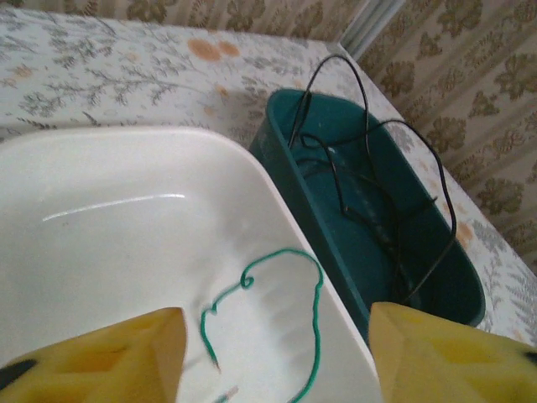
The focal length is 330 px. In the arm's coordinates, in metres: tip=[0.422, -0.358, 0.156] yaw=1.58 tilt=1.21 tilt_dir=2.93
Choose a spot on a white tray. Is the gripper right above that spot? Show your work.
White tray: pixel (101, 243)
Spot straight below the gripper: (164, 395)
Gap right in the image ≈ -0.057 m
Gap up in the image ≈ 0.080 m
Image right, in the arm's axes = (cos(yaw), sin(yaw)) = (cos(1.58), sin(1.58)) = (-0.009, 1.000)
Image up, in the arm's axes = (-sin(yaw), cos(yaw)) = (-1.000, -0.009)
Move = gap right × image right + gap up × image up = -0.057 × (-0.009, 1.000) + 0.080 × (-1.000, -0.009) = (-0.079, -0.058) m
New position = tip + move = (0.422, -0.358) + (-0.079, -0.058) = (0.343, -0.416) m
Distance to move = √((-0.079)² + (-0.058)²) = 0.098 m
Lined up (within 0.02 m)? 0.098 ≥ 0.02, so no
